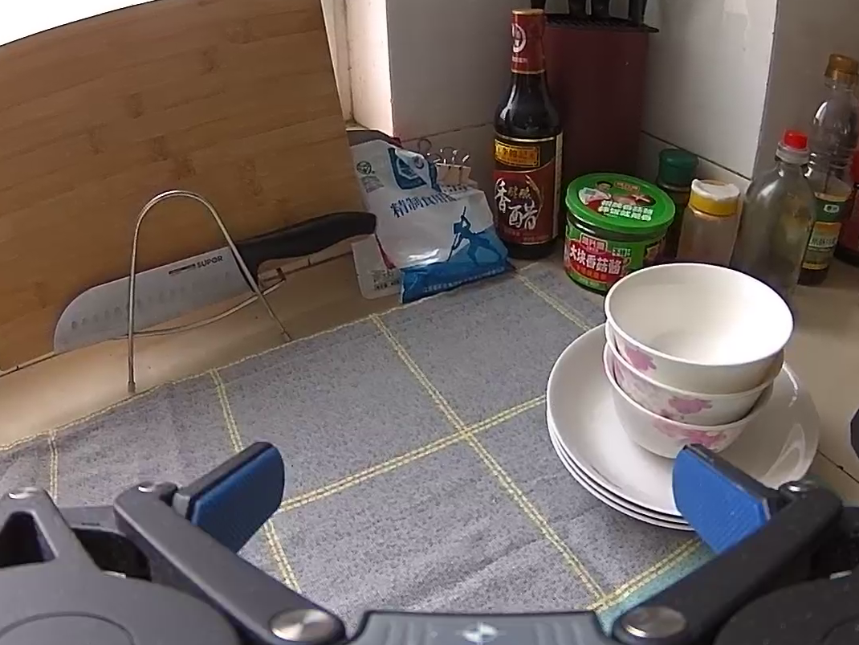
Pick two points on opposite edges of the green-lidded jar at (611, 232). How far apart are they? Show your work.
Physical size ≈ 9.2 cm
Endpoints: (566, 232), (665, 234)
Apparent size = sqrt((665 - 566)^2 + (234 - 232)^2) = 99 px
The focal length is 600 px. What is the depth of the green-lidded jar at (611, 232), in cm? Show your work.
Depth = focal length * physical size / apparent size = 600 * 9.2 / 99 = 55.8 cm
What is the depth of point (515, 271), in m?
0.586
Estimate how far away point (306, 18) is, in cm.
47.1
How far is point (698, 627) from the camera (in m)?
0.057
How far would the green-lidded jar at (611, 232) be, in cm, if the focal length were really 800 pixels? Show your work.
Depth = focal length * physical size / apparent size = 800 * 9.2 / 99 = 74.3 cm
